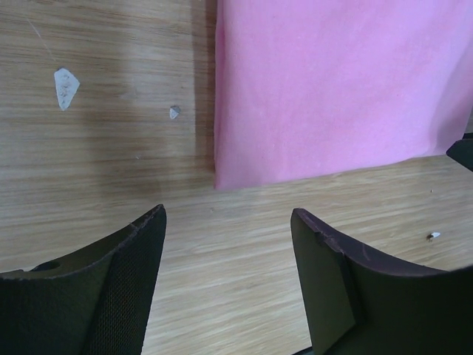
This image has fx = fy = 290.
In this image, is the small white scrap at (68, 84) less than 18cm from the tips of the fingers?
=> Yep.
